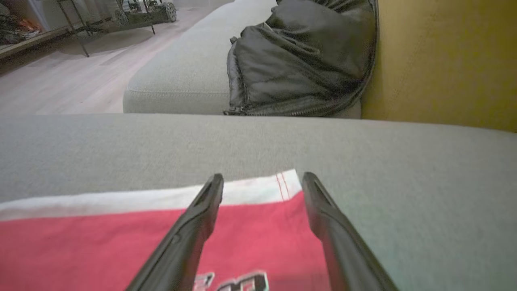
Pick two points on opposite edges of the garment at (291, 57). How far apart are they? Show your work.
True span: about 29.0 cm
Edge pixels: (228, 57), (374, 57)
Apparent span = 374 - 228 = 146 px
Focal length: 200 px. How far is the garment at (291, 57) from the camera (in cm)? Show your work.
Depth = focal length * true span / apparent span = 200 * 29.0 / 146 = 39.7 cm
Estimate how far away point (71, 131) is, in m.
0.263
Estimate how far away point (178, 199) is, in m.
0.171
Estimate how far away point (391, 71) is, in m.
0.367
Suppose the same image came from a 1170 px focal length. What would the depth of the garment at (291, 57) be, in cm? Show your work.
Depth = focal length * true span / apparent span = 1170 * 29.0 / 146 = 232.4 cm
